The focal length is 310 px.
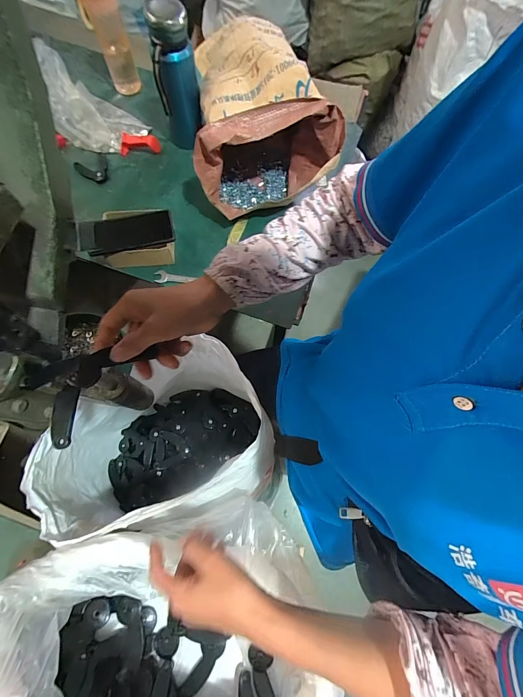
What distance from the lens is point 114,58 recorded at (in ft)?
2.119

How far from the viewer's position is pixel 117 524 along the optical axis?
1.443ft

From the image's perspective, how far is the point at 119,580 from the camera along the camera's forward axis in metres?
0.399

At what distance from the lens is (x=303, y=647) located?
281 mm

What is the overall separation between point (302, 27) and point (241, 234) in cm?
155.2

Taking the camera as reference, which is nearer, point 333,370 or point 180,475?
point 333,370

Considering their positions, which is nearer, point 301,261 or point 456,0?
point 301,261

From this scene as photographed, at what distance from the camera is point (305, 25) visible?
1.490 metres

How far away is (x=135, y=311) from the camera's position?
309 mm

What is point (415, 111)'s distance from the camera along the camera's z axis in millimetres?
1165

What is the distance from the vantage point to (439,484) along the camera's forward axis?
195 millimetres

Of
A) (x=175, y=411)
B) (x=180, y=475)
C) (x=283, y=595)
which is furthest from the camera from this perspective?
(x=175, y=411)

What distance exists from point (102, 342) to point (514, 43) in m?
0.367

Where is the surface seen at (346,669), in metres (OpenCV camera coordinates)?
(0.074, 0.281, 0.272)

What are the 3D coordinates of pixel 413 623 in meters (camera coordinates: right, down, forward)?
(0.137, 0.248, 0.279)

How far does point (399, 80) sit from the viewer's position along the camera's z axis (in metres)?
1.653

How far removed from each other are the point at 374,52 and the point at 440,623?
6.622 feet

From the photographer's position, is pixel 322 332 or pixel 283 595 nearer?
pixel 283 595

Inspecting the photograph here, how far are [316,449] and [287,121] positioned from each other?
54.6 cm

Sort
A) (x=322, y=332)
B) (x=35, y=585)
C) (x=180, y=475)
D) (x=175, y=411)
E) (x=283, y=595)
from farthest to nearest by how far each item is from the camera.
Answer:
1. (x=322, y=332)
2. (x=175, y=411)
3. (x=180, y=475)
4. (x=283, y=595)
5. (x=35, y=585)

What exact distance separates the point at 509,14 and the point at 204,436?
4.230ft

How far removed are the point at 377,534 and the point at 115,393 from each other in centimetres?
32.6

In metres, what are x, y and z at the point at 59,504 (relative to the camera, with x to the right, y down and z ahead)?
(-0.310, 0.240, 0.478)
